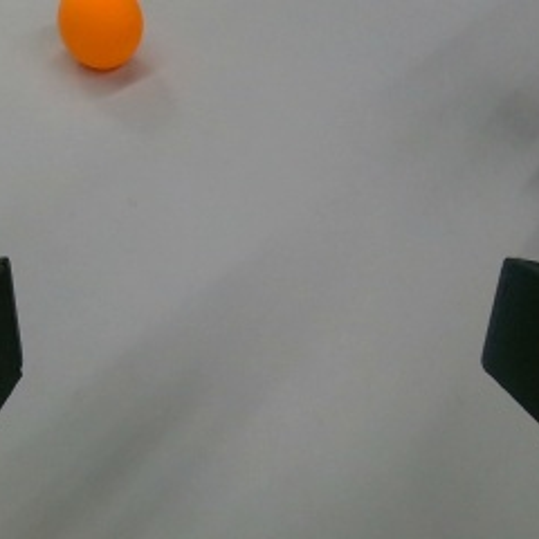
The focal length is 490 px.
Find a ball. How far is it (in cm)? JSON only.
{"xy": [102, 30], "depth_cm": 22.0}
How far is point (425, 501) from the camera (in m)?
0.16
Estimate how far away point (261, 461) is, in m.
0.16
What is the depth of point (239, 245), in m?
0.20
